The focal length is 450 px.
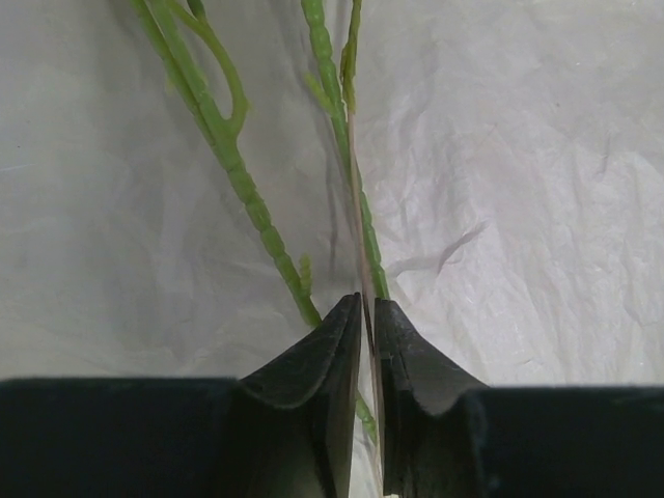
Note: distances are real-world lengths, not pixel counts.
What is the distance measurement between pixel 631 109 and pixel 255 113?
134mm

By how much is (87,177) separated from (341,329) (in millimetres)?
91

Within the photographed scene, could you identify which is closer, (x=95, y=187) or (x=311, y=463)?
(x=311, y=463)

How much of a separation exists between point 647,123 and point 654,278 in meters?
0.061

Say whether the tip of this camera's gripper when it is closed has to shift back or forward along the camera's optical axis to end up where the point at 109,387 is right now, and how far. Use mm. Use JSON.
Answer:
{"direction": "back", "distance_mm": 113}

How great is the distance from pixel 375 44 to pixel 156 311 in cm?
11.0

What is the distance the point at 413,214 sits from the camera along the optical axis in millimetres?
152

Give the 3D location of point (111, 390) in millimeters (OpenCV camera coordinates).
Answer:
(-17, 11, 35)

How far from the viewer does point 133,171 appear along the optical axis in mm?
141

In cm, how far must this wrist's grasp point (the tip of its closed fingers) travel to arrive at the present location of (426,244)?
3.2

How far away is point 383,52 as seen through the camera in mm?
141

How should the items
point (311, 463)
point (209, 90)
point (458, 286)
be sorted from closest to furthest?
1. point (311, 463)
2. point (209, 90)
3. point (458, 286)

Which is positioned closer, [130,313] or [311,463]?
[311,463]

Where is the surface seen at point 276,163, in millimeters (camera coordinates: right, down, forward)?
(-17, -27, 144)

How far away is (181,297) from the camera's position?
149mm

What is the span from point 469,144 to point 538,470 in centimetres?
13.6

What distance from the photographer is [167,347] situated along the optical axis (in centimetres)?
15.1

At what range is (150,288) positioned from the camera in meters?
0.148

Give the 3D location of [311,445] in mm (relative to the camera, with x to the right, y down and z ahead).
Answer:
(-3, 28, 65)

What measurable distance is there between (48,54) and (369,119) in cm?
9.4

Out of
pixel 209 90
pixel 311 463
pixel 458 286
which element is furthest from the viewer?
pixel 458 286

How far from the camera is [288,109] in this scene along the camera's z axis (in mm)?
141

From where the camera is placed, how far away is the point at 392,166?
0.148 meters

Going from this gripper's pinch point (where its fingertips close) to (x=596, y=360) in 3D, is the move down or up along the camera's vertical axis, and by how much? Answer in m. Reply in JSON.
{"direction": "down", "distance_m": 0.025}

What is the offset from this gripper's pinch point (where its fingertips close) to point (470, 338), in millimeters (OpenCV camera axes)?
(41, 14, 16)

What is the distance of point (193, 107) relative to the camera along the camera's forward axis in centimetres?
13.8
